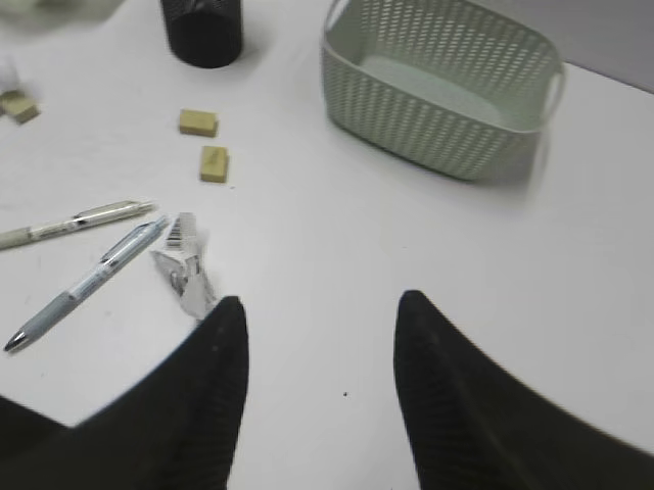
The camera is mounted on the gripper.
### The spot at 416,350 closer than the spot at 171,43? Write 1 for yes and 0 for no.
1

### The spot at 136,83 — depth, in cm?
48.3 centimeters

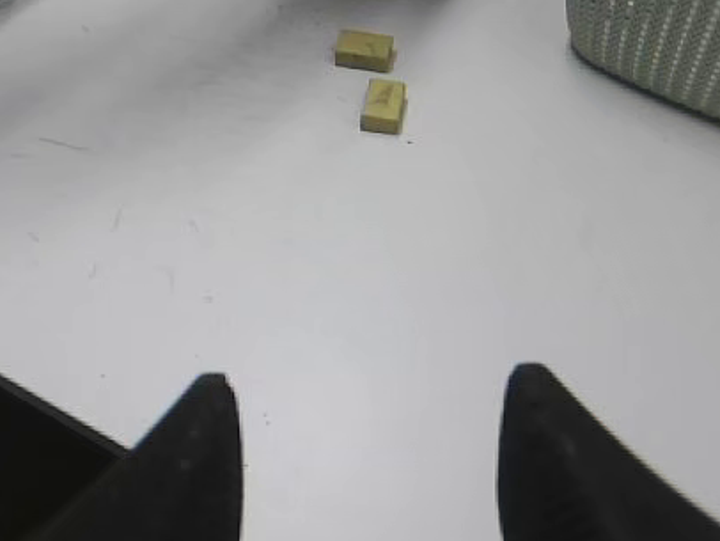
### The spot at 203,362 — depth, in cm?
39.0 centimeters

